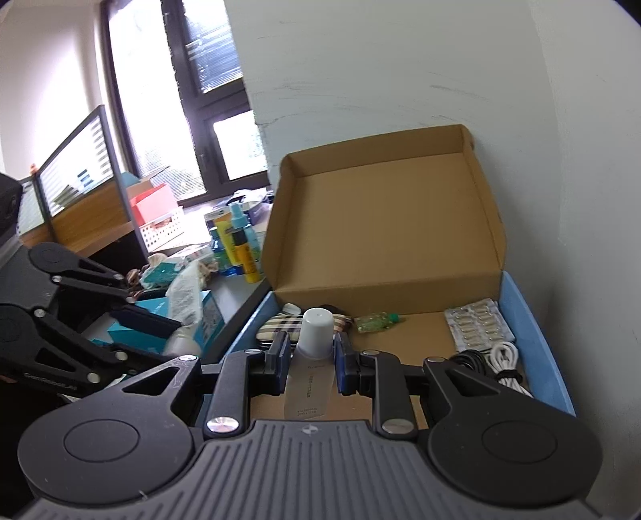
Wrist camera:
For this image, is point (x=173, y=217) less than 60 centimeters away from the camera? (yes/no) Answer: No.
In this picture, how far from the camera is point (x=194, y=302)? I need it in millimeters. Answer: Estimated at 240 millimeters.
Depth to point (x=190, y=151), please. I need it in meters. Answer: Somewhere near 1.630 meters.
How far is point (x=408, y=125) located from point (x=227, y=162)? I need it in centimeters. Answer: I'd say 133.9 centimeters.
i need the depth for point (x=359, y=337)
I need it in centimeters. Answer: 37.0 centimeters, roughly.
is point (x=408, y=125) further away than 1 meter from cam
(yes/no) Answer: No.
